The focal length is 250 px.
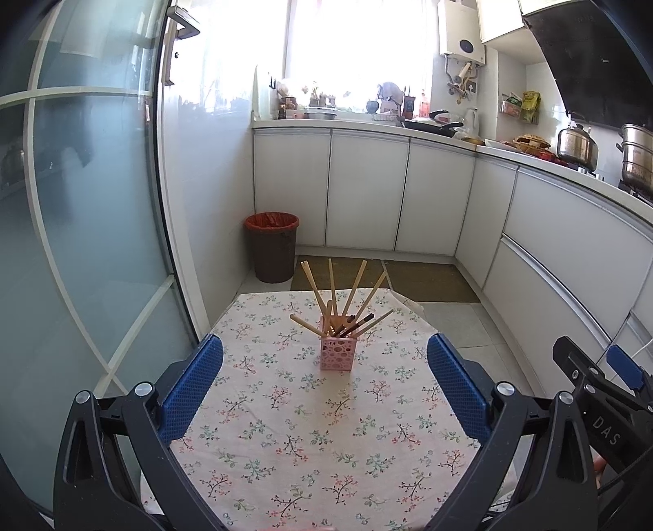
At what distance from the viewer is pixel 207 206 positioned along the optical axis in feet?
2.58

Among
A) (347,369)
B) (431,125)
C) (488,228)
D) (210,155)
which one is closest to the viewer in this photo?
(347,369)

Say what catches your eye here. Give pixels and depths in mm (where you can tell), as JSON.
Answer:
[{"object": "pink holder", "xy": [337, 353], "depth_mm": 484}, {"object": "desk", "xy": [286, 429], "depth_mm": 380}, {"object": "chopsticks", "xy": [353, 292]}]

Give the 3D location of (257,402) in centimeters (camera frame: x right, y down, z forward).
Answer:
(-13.5, 26.0, 42.4)

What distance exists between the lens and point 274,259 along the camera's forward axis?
117.6cm

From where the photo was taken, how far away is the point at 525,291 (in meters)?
0.77

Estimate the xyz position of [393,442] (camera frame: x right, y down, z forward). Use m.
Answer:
(0.118, 0.312, 0.360)

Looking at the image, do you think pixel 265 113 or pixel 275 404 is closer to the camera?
pixel 275 404

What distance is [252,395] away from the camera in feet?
1.43

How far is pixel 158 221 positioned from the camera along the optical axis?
393 millimetres

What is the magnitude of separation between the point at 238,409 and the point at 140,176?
458mm

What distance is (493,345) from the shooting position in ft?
2.92

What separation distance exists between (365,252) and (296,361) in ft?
3.39

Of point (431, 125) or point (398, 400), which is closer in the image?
point (398, 400)

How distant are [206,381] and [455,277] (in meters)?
1.51

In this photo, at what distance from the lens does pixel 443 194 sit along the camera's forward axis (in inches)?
49.14

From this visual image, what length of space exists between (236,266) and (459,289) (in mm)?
1173

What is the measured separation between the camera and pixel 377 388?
1.538 feet
